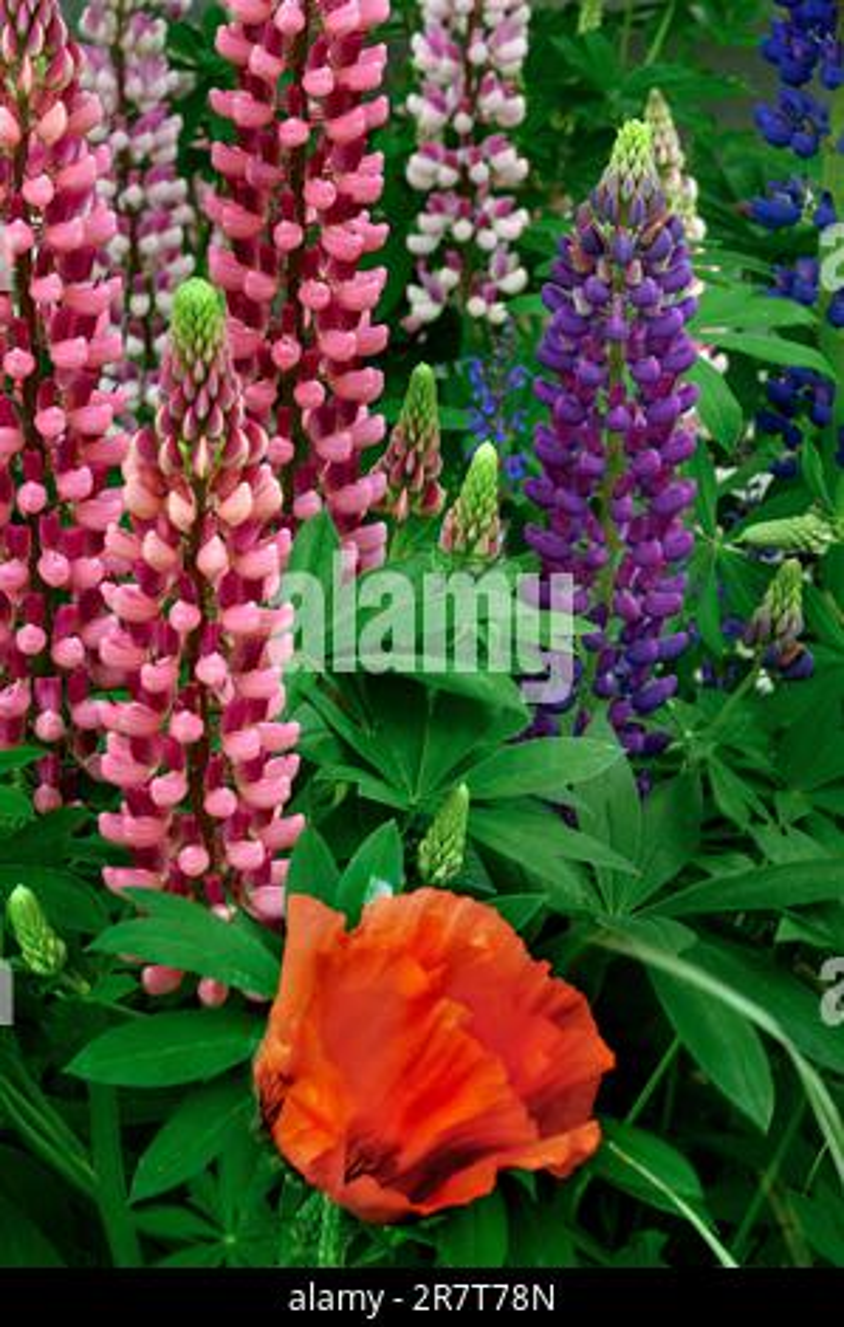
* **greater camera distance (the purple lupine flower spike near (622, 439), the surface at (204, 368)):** purple lupine flower spike near (622, 439)
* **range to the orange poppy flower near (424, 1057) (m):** 1.22
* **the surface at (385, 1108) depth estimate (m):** 1.22
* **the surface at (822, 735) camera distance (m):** 1.56
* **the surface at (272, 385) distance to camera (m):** 1.53
